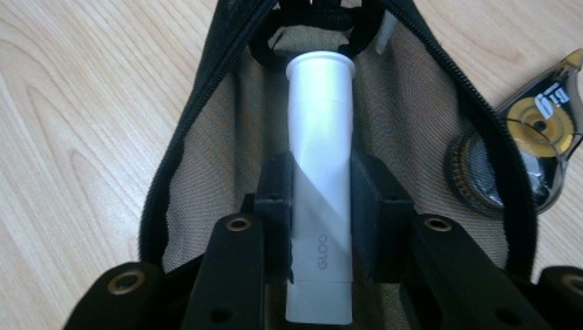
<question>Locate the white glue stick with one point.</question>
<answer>(319, 171)</answer>
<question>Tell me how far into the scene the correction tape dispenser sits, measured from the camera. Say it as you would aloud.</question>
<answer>six inches</answer>
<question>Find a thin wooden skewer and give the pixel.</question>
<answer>thin wooden skewer not found</answer>
